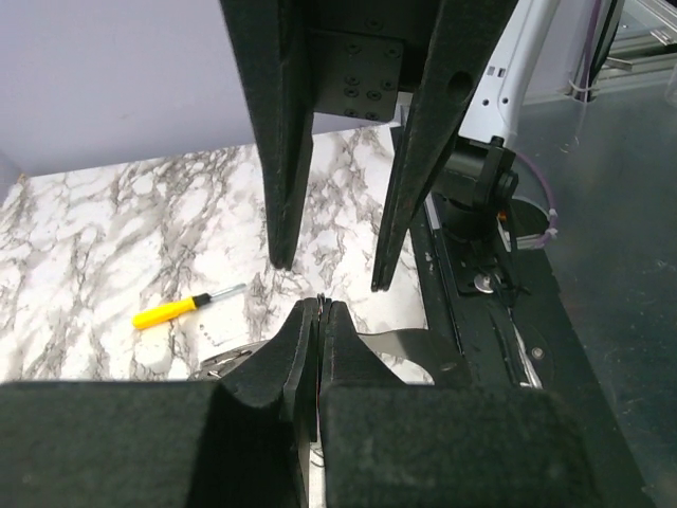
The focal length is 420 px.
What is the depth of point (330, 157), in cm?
68.9
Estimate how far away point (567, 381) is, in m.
0.412
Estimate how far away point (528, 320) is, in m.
0.459
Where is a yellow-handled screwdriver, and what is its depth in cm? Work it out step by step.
Location: (149, 318)
Edges: (134, 323), (244, 284)
Span in pixels = √((244 - 134)² + (323 - 284)²) = 117 px
Actual span ≈ 14.4 cm
Depth = focal length · actual span / span in pixels = 420 · 14.4 / 117 = 51.7 cm
